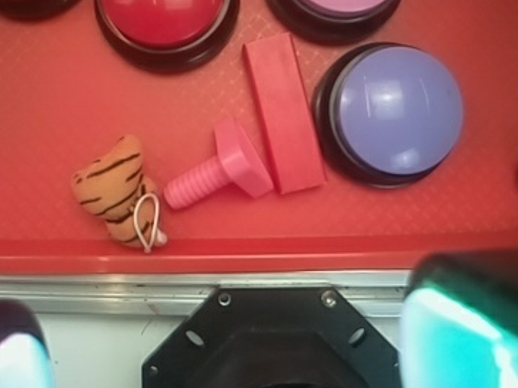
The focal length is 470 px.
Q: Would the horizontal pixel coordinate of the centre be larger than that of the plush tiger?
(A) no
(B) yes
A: (B) yes
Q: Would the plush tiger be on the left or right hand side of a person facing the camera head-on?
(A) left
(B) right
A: (B) right
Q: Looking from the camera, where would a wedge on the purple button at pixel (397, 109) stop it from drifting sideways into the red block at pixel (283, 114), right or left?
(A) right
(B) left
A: (B) left
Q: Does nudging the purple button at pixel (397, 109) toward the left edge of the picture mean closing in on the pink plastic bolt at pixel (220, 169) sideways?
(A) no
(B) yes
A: (B) yes
